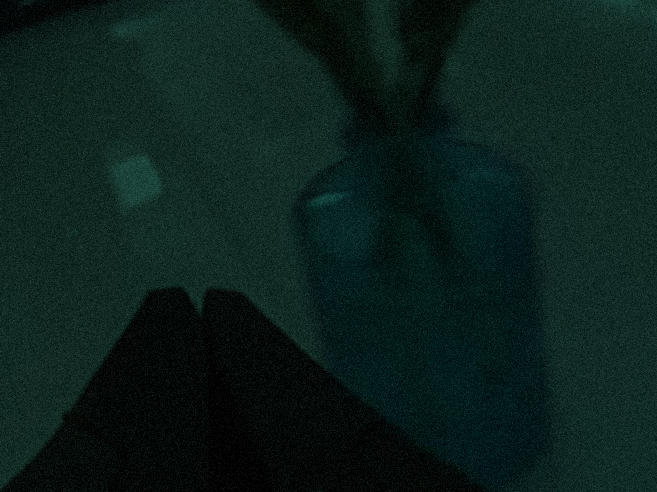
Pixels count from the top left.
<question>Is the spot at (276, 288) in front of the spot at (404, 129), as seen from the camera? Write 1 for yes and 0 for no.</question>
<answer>0</answer>
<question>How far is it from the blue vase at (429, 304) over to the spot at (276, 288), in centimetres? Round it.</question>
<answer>13 cm.</answer>
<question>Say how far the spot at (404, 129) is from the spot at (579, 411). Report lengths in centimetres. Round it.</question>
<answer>11 cm.</answer>
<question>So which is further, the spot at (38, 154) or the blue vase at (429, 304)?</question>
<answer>The spot at (38, 154).</answer>
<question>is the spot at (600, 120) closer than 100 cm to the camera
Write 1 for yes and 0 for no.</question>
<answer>1</answer>
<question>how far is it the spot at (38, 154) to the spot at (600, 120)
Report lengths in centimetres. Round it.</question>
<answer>28 cm.</answer>
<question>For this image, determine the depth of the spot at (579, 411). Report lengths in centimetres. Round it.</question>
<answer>32 cm.</answer>
